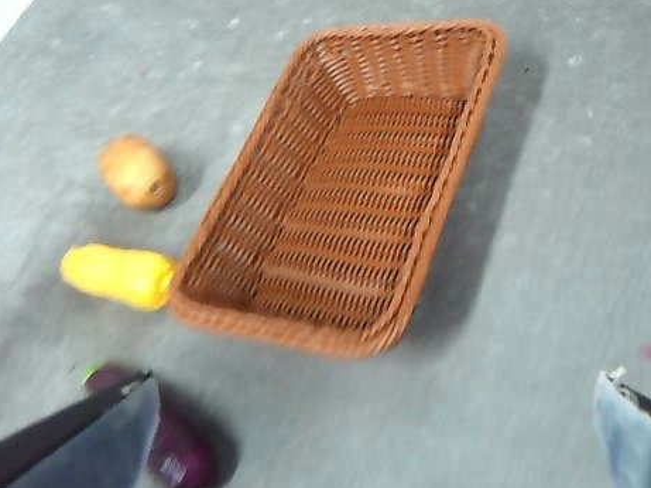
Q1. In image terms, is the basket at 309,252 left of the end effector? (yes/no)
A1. Yes.

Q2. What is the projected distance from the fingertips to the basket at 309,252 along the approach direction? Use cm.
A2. 36.2 cm.

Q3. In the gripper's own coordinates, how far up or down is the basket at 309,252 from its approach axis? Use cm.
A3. Down by 10.2 cm.

